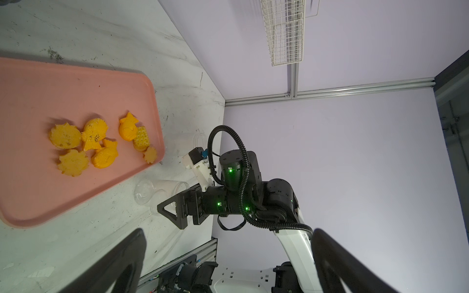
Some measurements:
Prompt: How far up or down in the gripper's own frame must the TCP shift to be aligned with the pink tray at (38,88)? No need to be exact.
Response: up: 5 centimeters

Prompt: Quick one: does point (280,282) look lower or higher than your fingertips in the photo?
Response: lower

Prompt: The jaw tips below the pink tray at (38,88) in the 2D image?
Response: yes

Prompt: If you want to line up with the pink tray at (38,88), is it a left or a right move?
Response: left

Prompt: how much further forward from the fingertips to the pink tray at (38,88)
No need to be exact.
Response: 20 centimeters

